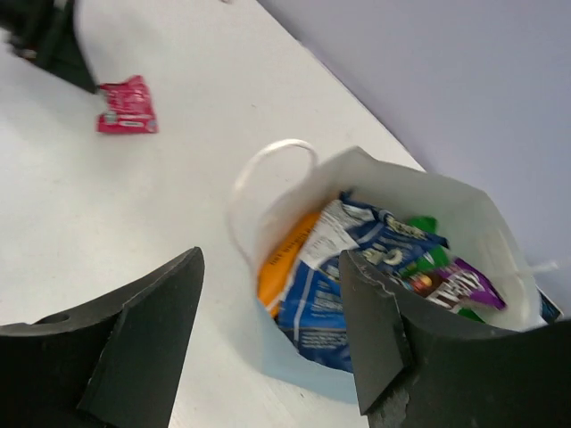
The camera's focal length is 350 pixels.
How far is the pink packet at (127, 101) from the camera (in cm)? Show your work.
Actual span ≈ 8.9 cm
Edges: (127, 80), (127, 133)
Span in the image = 133 − 80 = 53 px
Depth = focal length × actual span ÷ span in the image = 350 × 8.9 ÷ 53 = 58.8 cm
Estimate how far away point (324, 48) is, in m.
0.66
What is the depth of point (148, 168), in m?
0.54
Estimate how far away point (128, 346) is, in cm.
8.0
